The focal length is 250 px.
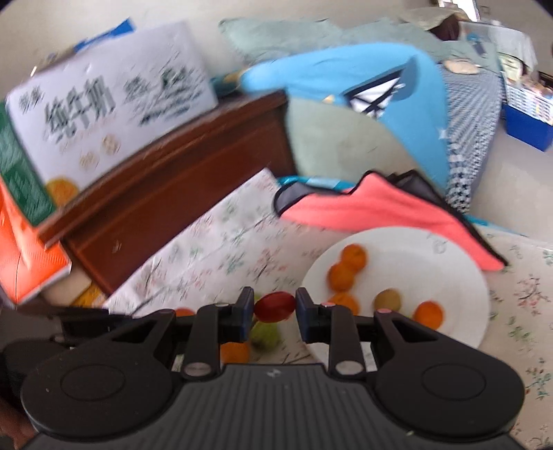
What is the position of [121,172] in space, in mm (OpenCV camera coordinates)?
(-212, -84, 310)

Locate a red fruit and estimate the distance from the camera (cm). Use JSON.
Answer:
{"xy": [275, 306], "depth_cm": 13.5}

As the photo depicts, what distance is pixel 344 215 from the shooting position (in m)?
0.349

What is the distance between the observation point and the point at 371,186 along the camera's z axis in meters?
0.351

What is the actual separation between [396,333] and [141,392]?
0.072m

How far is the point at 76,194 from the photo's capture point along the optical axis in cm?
29.2

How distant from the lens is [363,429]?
36 millimetres

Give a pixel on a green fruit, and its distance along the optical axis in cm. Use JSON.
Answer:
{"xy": [264, 333], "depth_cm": 23.7}

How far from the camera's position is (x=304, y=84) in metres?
0.401

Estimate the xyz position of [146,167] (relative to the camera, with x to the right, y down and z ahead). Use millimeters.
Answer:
(-182, -95, 332)

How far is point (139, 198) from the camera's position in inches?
13.95

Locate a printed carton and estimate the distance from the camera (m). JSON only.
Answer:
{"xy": [103, 104], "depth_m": 0.292}

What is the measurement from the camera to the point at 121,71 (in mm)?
296

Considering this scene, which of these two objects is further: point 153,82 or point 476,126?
point 476,126

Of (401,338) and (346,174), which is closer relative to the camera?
(401,338)

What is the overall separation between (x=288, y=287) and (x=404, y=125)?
278 millimetres

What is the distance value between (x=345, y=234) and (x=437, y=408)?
1.056 feet

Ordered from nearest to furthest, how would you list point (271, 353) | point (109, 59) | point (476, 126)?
point (271, 353)
point (109, 59)
point (476, 126)

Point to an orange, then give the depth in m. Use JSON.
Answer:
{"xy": [234, 351], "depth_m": 0.226}

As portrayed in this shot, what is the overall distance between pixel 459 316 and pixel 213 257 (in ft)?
1.125

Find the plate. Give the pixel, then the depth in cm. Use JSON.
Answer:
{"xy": [432, 273], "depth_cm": 24.7}

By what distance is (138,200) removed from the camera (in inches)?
13.94
